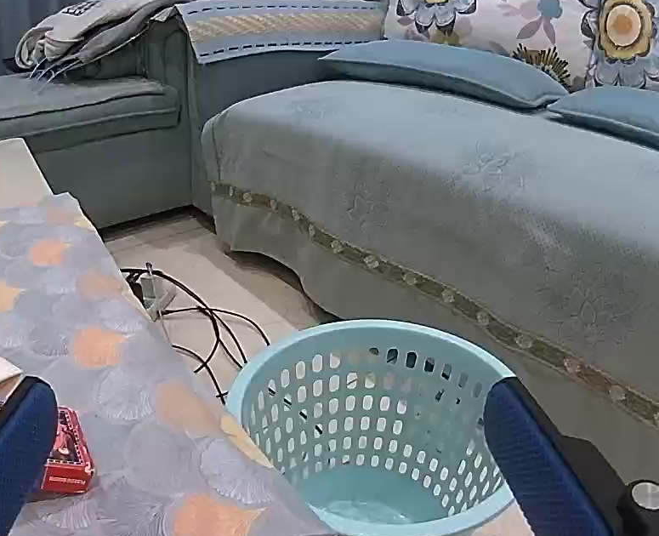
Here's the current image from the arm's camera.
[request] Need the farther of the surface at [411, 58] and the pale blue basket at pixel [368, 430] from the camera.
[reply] That would be the surface at [411, 58].
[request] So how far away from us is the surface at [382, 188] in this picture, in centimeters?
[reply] Roughly 88.9 centimeters from the viewpoint.
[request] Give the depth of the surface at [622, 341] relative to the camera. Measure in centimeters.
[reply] I'd say 62.4 centimeters.
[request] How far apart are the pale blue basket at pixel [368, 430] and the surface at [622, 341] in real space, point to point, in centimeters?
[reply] 36.0 centimeters
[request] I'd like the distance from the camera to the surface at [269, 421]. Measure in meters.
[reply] Looks like 0.498 meters.
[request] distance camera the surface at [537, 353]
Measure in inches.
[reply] 29.2 inches or so.
